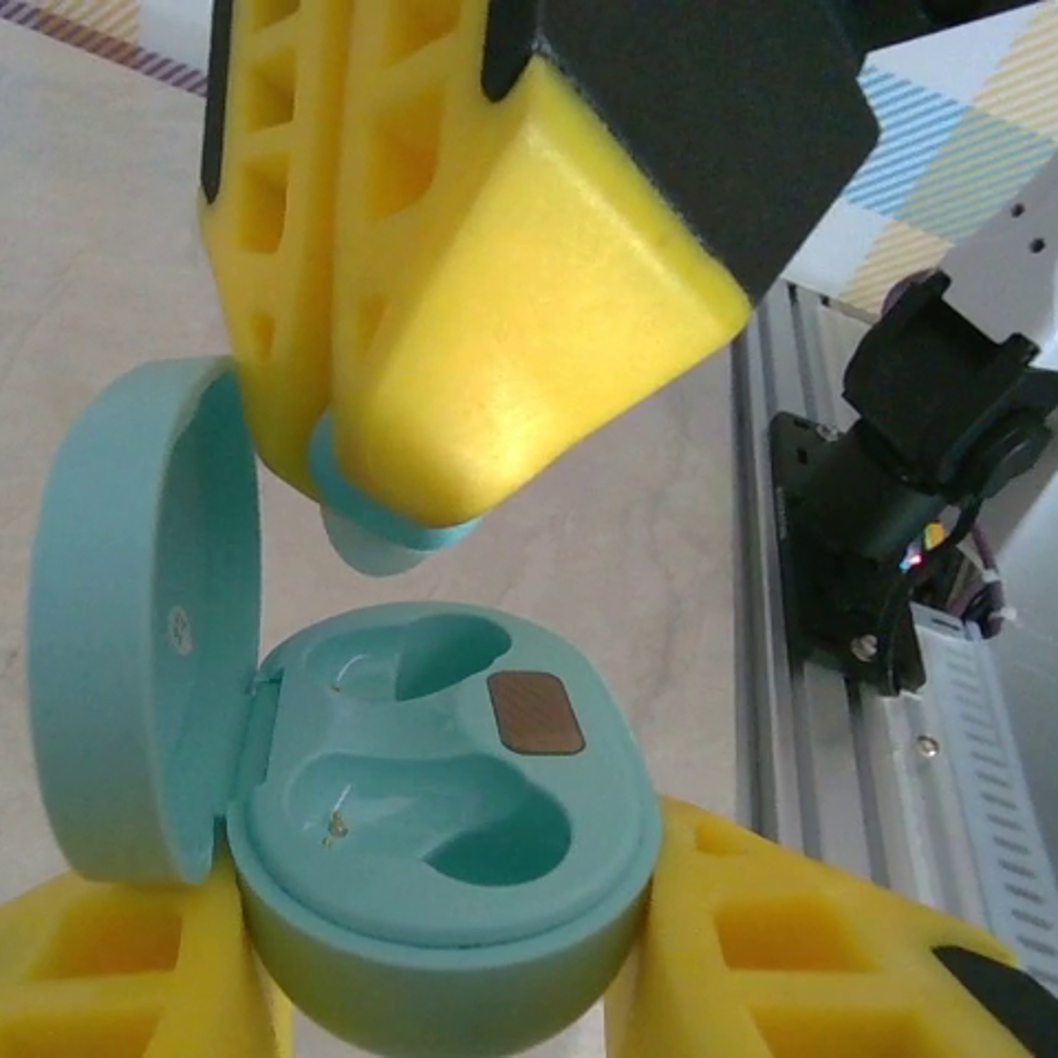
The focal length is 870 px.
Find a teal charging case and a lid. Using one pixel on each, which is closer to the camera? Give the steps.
Teal charging case: pixel (422, 783), depth ≈ 8.2 cm
Lid: pixel (142, 596), depth ≈ 5.5 cm
Compare the depths: 5.5 < 8.2
Answer: lid
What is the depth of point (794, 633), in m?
0.423
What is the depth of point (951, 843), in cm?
36.6
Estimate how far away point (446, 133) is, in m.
0.069
